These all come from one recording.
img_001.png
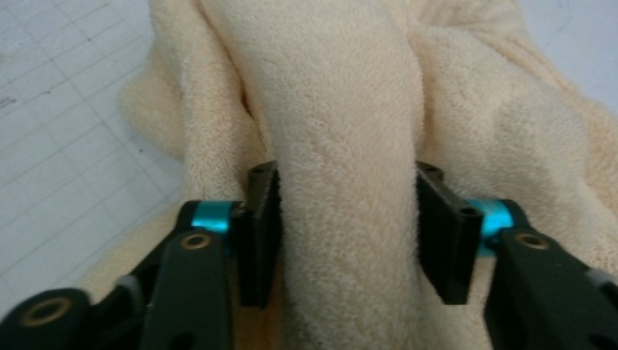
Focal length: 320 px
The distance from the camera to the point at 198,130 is 10.2 cm.
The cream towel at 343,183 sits 8.4 cm from the camera.
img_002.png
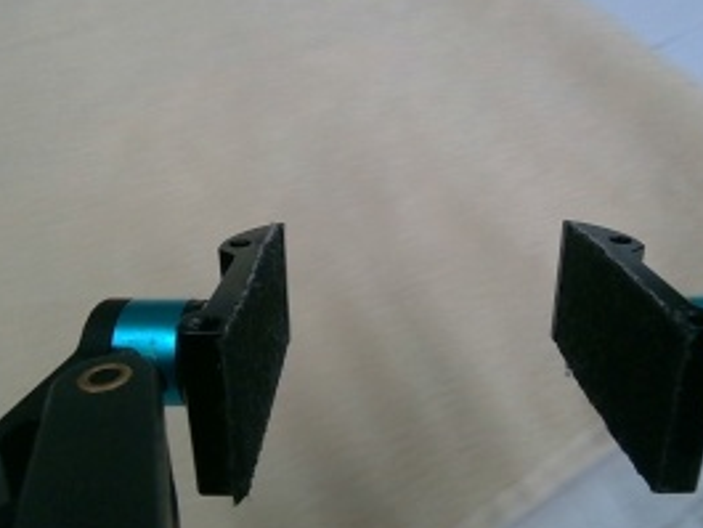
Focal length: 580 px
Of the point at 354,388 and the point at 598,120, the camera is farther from the point at 598,120.
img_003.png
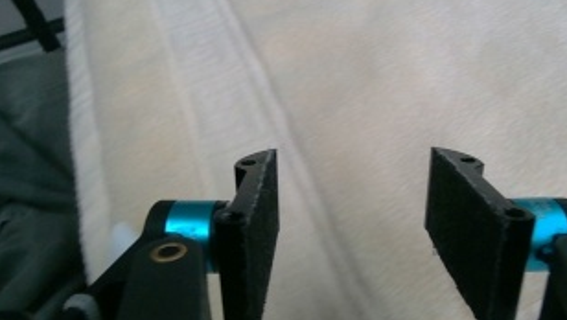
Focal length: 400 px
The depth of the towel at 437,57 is 19.8 cm.
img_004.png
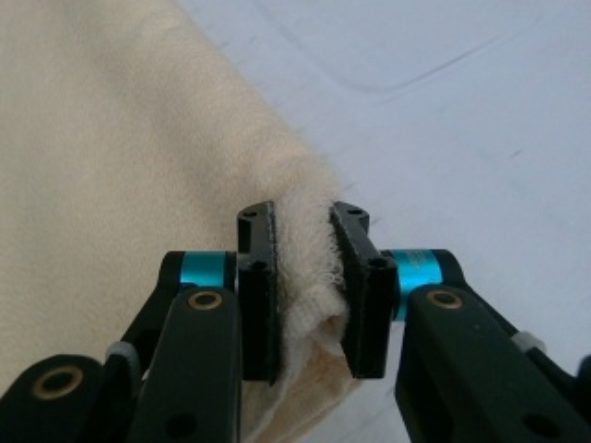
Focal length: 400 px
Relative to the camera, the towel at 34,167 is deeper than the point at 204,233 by 3.0 cm.
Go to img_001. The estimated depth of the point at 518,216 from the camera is 7.8 cm.
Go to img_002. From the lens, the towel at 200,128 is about 21.7 cm away.
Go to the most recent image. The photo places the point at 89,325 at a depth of 14.6 cm.
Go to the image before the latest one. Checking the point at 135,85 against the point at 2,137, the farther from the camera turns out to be the point at 2,137.
